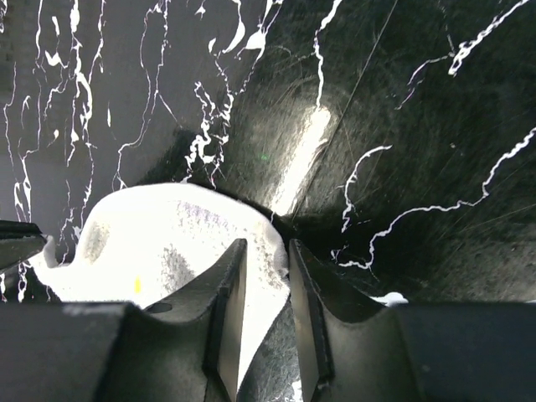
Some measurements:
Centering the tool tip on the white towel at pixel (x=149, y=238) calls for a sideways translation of 6 cm left.
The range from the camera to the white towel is 18 cm.
